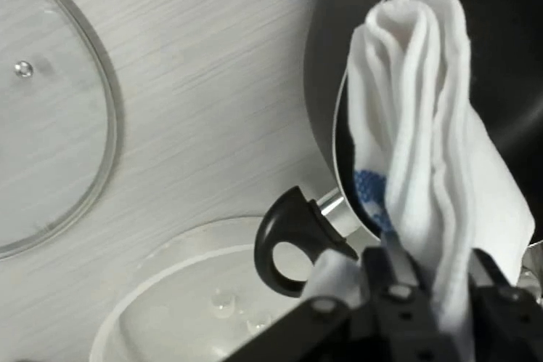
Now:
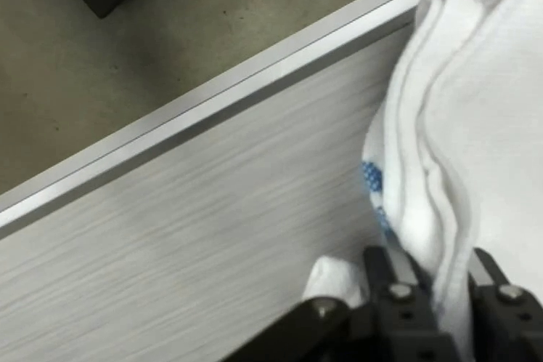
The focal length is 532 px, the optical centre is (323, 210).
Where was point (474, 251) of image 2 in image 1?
moved
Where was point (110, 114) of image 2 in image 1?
out of view
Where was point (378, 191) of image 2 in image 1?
moved
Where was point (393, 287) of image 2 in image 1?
on the gripper
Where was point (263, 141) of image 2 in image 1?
out of view
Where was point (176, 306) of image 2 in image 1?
out of view
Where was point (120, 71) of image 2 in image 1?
out of view
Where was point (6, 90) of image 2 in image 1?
out of view
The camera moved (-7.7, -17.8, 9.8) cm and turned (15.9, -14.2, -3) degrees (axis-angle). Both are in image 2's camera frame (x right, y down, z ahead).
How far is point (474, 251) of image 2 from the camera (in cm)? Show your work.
In image 1: it moved, so can't triangulate
Depth ≈ 15.6 cm
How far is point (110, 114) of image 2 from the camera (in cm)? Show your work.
In image 1: out of view, so can't triangulate
Depth ≈ 110.3 cm
